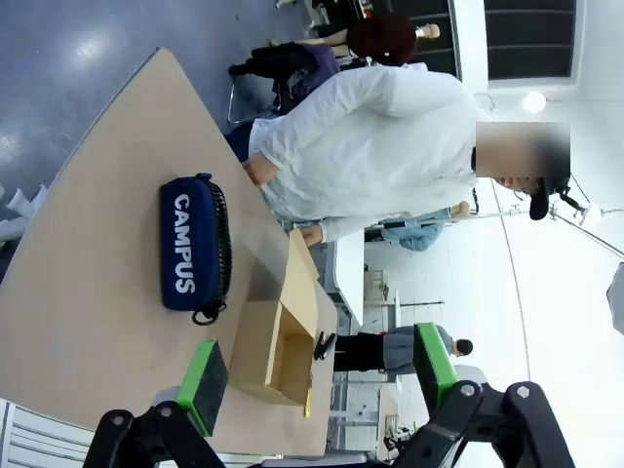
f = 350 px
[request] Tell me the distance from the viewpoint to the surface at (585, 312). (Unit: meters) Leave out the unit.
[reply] 3.53
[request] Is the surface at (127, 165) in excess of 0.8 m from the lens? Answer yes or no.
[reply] no
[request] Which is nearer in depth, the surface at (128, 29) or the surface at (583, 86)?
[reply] surface at (128, 29)
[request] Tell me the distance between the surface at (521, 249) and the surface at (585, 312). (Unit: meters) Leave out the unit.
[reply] 1.27
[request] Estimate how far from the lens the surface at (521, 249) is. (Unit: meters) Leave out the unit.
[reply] 4.21
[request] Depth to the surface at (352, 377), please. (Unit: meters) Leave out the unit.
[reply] 3.97
